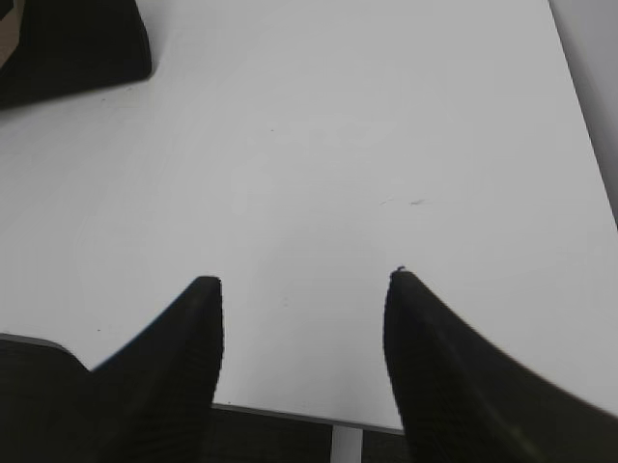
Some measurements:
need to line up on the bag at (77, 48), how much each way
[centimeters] left by 17.8, then up by 3.5
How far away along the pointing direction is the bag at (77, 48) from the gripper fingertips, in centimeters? 31.1
